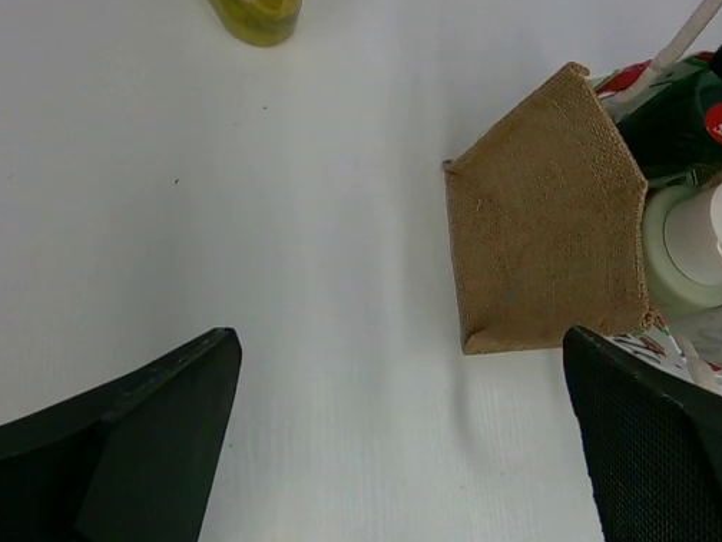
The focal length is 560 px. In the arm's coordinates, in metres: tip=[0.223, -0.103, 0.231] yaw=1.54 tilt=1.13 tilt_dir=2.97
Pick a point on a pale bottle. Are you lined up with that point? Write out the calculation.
Pale bottle: pixel (715, 238)
Where the gripper would land if lowered straight down: (306, 377)
Gap right in the image ~ 0.176 m
Gap up in the image ~ 0.060 m
Image right, in the arm's axes = (cos(yaw), sin(yaw)) = (cos(1.54), sin(1.54)) = (0.031, 1.000)
Image up, in the arm's axes = (-sin(yaw), cos(yaw)) = (-1.000, 0.031)
Move = gap right * image right + gap up * image up = 0.176 * (0.031, 1.000) + 0.060 * (-1.000, 0.031) = (-0.055, 0.178) m
Goal = tip + move = (0.223, -0.103) + (-0.055, 0.178) = (0.168, 0.075) m
Distance to move = sqrt((-0.055)**2 + 0.178**2) = 0.186 m
Lined up (within 0.02 m)? 0.186 >= 0.02, so no
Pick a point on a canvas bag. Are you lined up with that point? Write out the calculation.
Canvas bag: pixel (545, 212)
Where the gripper would land if lowered straight down: (306, 377)
Gap right in the image ~ 0.114 m
Gap up in the image ~ 0.085 m
Image right, in the arm's axes = (cos(yaw), sin(yaw)) = (cos(1.54), sin(1.54)) = (0.031, 1.000)
Image up, in the arm's axes = (-sin(yaw), cos(yaw)) = (-1.000, 0.031)
Move = gap right * image right + gap up * image up = 0.114 * (0.031, 1.000) + 0.085 * (-1.000, 0.031) = (-0.081, 0.117) m
Goal = tip + move = (0.223, -0.103) + (-0.081, 0.117) = (0.142, 0.014) m
Distance to move = sqrt((-0.081)**2 + 0.117**2) = 0.142 m
Lined up (within 0.02 m)? 0.142 >= 0.02, so no
